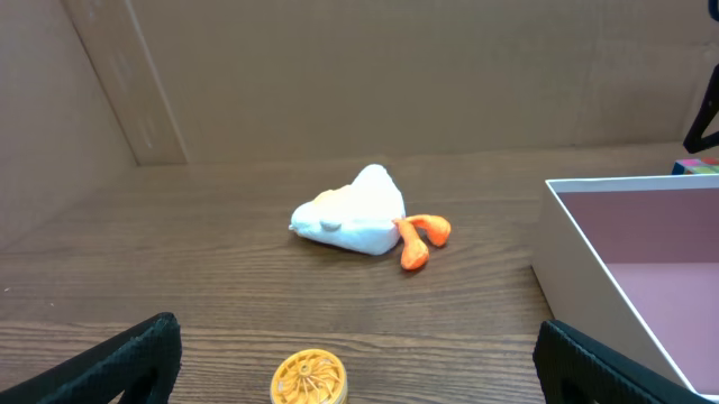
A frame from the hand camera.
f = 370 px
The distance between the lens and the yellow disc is 246 millimeters.
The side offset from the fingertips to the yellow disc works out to 34 millimeters left.
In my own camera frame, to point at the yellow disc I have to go down.
